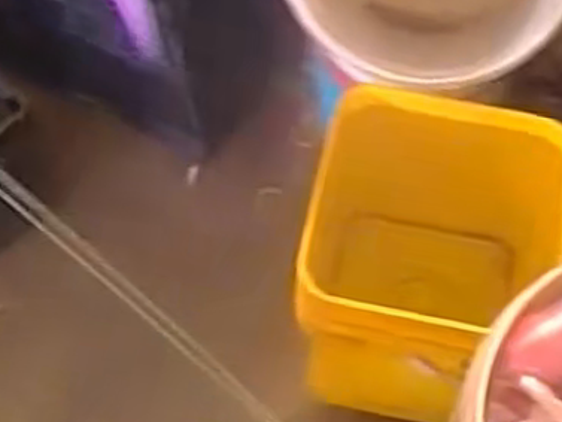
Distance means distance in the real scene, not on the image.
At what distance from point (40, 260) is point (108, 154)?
173 mm

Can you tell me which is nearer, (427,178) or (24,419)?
(427,178)

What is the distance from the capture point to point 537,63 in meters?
1.38

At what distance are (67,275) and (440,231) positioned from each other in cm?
52.0

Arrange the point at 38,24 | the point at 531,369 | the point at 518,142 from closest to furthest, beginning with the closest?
1. the point at 531,369
2. the point at 518,142
3. the point at 38,24

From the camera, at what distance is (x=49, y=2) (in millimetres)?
1333

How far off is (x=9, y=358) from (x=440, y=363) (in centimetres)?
61.6

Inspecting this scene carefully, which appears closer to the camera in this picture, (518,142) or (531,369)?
(531,369)

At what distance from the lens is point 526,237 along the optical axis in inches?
46.98

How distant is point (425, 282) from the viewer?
4.097ft

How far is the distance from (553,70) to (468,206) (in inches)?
11.46

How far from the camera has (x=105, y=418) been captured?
1.35 meters

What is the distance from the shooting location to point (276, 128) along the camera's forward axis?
141.8 centimetres

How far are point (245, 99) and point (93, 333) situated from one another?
0.38 metres

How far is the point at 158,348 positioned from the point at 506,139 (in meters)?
0.56

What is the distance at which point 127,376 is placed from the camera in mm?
1377

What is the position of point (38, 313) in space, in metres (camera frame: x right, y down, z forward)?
(-0.321, 0.139, 1.419)

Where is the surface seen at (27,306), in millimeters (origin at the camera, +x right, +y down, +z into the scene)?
(-335, 129, 1422)

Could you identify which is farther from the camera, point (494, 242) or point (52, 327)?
point (52, 327)

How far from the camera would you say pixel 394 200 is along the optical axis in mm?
1267

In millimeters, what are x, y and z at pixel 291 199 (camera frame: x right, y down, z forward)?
(16, -16, 1422)

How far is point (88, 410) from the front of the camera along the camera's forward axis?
135.6 centimetres

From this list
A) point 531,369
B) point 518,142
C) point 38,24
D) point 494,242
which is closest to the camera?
point 531,369
